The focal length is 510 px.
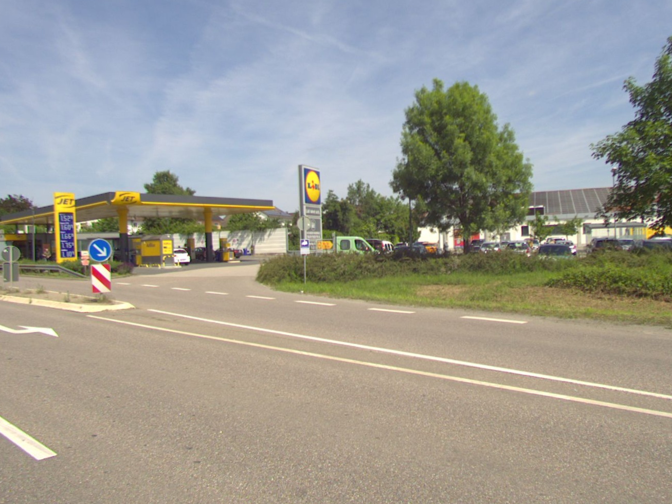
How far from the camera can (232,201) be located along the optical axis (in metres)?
49.0

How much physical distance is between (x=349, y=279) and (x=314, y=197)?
9280mm

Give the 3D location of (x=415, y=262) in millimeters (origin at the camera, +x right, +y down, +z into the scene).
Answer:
(3231, 394, 20674)

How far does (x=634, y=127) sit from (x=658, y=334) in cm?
1377

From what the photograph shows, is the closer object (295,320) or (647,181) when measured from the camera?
(295,320)

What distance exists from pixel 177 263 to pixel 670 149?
38010 millimetres

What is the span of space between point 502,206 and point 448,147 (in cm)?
326

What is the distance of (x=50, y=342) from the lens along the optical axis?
9111mm

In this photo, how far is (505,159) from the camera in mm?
19103

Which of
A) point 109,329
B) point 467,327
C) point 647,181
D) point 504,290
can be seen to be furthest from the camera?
point 647,181

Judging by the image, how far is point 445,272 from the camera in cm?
1954

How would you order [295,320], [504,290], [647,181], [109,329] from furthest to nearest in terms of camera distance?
[647,181], [504,290], [295,320], [109,329]

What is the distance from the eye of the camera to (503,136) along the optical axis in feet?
69.8

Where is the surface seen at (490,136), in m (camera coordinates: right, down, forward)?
(5.92, -4.31, 19.26)

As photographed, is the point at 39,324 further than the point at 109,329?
Yes

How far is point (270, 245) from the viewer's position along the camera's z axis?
2615 inches

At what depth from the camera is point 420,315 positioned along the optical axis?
11.8 meters

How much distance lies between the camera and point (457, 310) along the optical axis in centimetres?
1254

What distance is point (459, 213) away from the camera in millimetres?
19745

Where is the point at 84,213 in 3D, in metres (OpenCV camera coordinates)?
(-22.45, -3.32, 47.21)

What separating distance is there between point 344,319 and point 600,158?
14839mm

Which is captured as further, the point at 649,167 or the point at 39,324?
the point at 649,167

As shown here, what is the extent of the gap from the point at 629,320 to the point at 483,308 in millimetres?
3440
